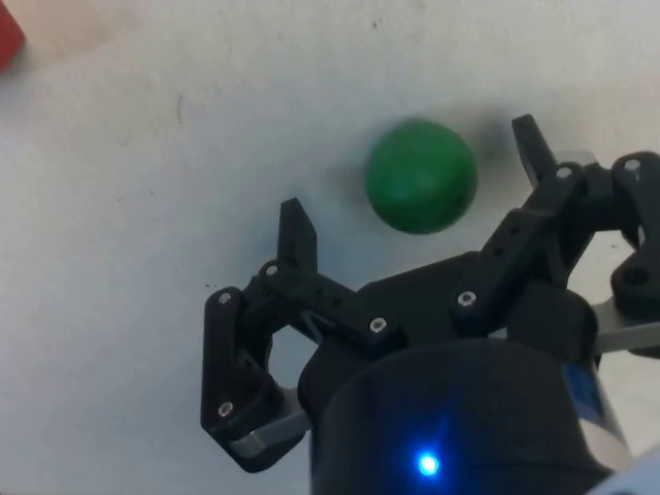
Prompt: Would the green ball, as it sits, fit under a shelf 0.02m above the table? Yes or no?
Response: No.

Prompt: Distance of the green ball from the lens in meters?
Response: 0.22m.

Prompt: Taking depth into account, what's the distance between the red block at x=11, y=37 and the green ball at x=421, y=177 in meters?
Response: 0.15m.

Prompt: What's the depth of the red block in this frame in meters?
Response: 0.21m.

